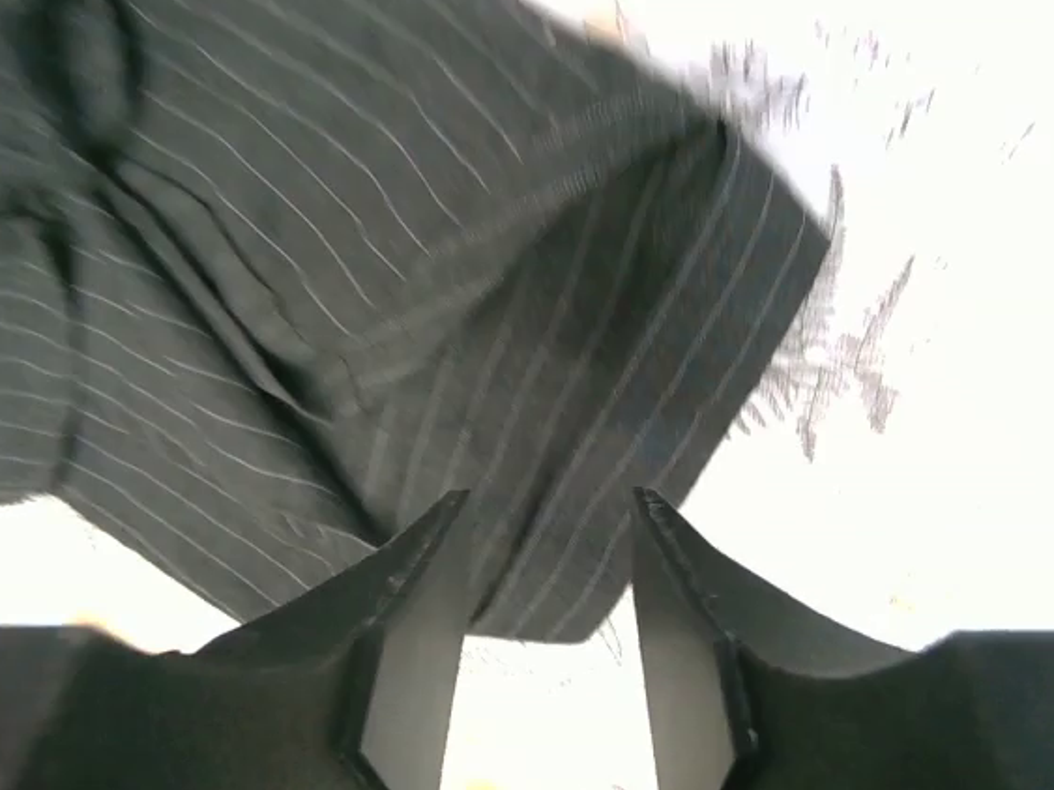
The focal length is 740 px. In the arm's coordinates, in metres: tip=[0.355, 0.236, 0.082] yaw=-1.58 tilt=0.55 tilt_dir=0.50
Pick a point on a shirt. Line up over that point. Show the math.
Shirt: at (425, 292)
Going straight down, the gripper lands at: (609, 409)
Offset right in the image ≈ -0.049 m
Offset up in the image ≈ 0.030 m
Image right, in the arm's axes = (cos(yaw), sin(yaw)) = (cos(-1.58), sin(-1.58)) = (-0.009, -1.000)
Image up, in the arm's axes = (-sin(yaw), cos(yaw)) = (1.000, -0.009)
Move = offset right × image right + offset up × image up = -0.049 × (-0.009, -1.000) + 0.030 × (1.000, -0.009) = (0.030, 0.049) m
New position = tip + move = (0.355, 0.236) + (0.030, 0.049) = (0.385, 0.285) m
Distance to move = √(0.030² + 0.049²) = 0.057 m
Lined up before moving (within 0.02 m)? 0.057 ≥ 0.02, so no
